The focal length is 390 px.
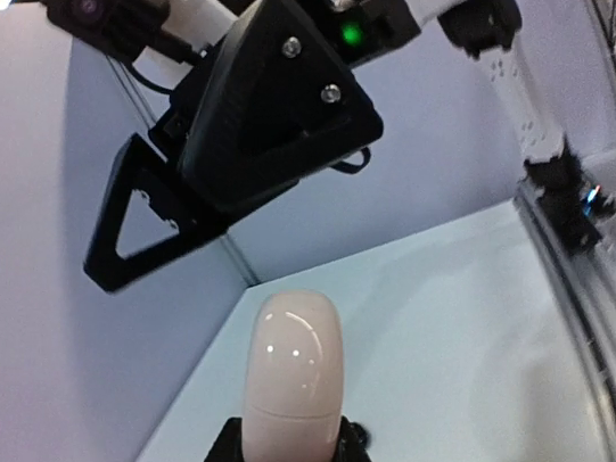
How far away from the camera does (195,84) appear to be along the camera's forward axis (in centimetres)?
15.0

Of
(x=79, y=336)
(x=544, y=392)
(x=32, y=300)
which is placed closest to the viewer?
(x=544, y=392)

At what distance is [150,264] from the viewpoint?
5.82 inches

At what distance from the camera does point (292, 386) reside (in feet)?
0.23

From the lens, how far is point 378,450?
1.324 ft

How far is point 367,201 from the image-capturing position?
89.3 cm

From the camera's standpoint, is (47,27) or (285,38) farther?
(47,27)

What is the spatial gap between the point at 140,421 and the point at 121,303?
0.772 ft

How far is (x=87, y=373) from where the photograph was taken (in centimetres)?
57.0

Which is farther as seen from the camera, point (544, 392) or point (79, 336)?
point (79, 336)

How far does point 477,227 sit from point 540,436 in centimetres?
47.3

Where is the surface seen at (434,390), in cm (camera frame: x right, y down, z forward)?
(16.1, 20.0, 44.4)

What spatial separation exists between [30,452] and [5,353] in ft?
0.53

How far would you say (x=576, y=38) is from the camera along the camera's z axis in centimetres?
59.0

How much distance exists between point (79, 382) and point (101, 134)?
53.3 cm

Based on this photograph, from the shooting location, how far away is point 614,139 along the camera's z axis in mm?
658

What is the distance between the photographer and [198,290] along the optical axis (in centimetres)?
89.4

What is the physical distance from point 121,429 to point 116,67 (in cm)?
84.2

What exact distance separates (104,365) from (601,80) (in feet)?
3.71

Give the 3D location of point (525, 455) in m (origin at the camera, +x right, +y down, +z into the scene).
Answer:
(0.221, 0.223, 0.303)

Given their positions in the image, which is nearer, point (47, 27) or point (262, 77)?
point (262, 77)

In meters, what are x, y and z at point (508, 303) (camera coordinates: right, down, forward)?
(0.290, 0.103, 0.504)

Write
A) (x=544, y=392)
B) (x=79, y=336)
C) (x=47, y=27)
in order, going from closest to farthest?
(x=544, y=392)
(x=79, y=336)
(x=47, y=27)
